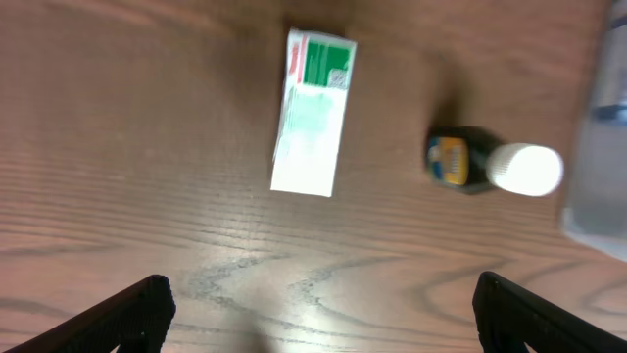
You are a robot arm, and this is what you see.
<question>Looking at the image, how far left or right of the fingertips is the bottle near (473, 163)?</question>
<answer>Right by 112 mm.</answer>
